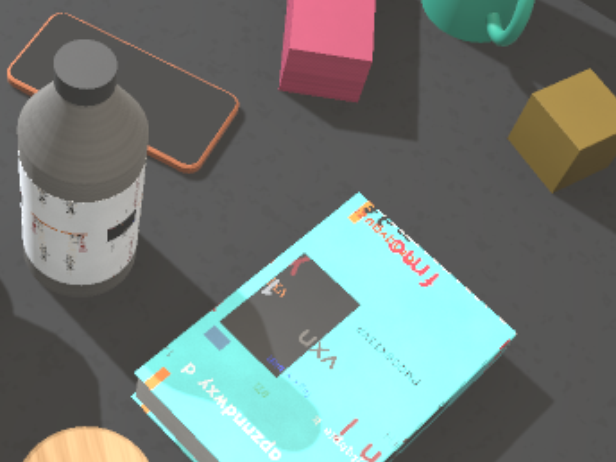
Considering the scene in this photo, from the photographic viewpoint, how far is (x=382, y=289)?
0.672m

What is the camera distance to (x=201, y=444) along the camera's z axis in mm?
612

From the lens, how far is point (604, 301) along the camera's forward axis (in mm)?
735

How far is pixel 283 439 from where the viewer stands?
2.011ft

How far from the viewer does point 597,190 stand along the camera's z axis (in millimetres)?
780

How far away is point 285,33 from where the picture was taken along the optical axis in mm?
792

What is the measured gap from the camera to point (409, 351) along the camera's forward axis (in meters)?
0.654

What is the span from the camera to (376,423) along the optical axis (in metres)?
0.628
